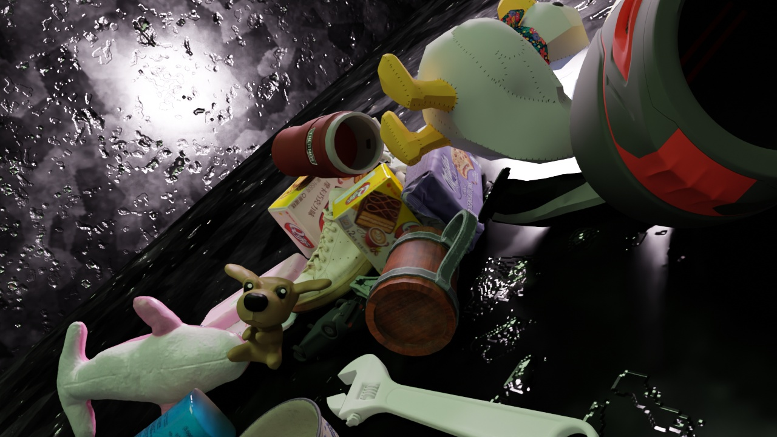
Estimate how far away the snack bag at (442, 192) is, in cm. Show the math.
Edges: (442, 147), (442, 228)
Physical size parallel to the image plane ≈ 9.7 cm
Apparent size = 228 - 147 = 81 px
Focal length ≈ 560 px
Distance = focal length * physical size / apparent size = 560 * 9.7 / 81 = 67.1 cm
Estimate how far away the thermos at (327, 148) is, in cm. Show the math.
Edges: (271, 148), (384, 144)
Physical size parallel to the image plane ≈ 15.6 cm
Apparent size = sqrt((384 - 271)^2 + (148 - 144)^2) = 113 px
Distance = focal length * physical size / apparent size = 560 * 15.6 / 113 = 77.3 cm
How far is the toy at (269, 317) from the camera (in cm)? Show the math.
Edges: (235, 279), (329, 279)
Physical size parallel to the image plane ≈ 11.0 cm
Apparent size = 329 - 235 = 94 px
Distance = focal length * physical size / apparent size = 560 * 11.0 / 94 = 65.5 cm
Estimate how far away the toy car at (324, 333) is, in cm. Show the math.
Edges: (295, 359), (361, 299)
Physical size parallel to the image plane ≈ 9.8 cm
Apparent size = sqrt((361 - 295)^2 + (359 - 299)^2) = 89 px
Distance = focal length * physical size / apparent size = 560 * 9.8 / 89 = 61.7 cm
